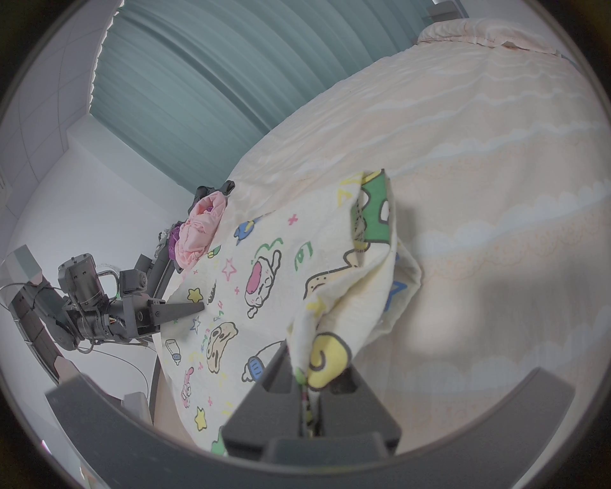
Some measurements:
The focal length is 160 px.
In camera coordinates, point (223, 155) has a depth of 153.1 centimetres.
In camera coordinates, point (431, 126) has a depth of 12.2 centimetres.
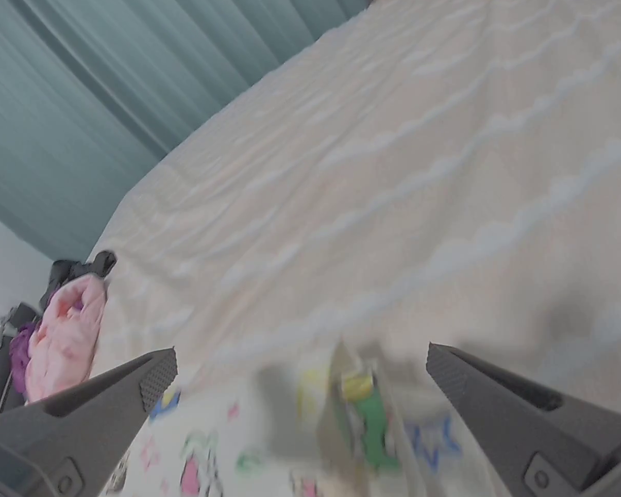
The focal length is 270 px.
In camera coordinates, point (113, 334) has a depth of 33.7 centimetres.
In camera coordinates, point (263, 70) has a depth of 115.5 centimetres.
